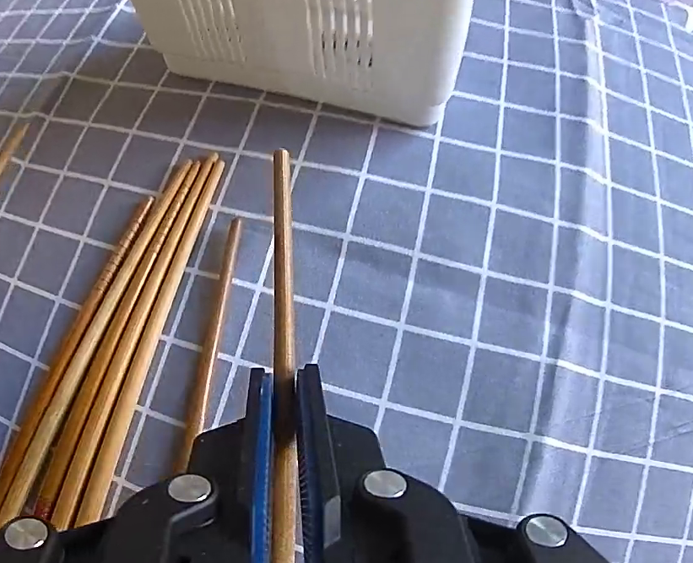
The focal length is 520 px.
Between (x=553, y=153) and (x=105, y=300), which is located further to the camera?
(x=553, y=153)

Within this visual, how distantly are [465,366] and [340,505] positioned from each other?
0.341 ft

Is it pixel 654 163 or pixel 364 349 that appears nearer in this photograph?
pixel 364 349

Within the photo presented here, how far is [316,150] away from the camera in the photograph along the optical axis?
0.21 meters

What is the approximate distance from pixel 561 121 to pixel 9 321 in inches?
9.96

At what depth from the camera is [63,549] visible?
0.06 meters

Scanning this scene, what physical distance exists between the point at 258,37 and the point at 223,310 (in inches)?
4.15

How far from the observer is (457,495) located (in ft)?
0.52

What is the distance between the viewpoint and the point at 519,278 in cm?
18.6

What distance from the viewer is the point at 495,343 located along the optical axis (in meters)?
0.18

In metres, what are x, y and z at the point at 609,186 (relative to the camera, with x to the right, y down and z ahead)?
(0.113, -0.038, 0.200)

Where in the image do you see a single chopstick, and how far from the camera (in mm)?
(214, 330), 175 mm

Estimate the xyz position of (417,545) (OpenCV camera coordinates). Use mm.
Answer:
(11, 38, 68)

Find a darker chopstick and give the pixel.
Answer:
[282, 262]

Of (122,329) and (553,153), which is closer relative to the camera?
(122,329)

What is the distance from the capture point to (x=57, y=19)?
25.0 cm

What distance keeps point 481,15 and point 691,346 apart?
185mm

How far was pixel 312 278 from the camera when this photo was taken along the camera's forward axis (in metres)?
0.19

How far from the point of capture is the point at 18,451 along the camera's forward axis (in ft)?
0.52
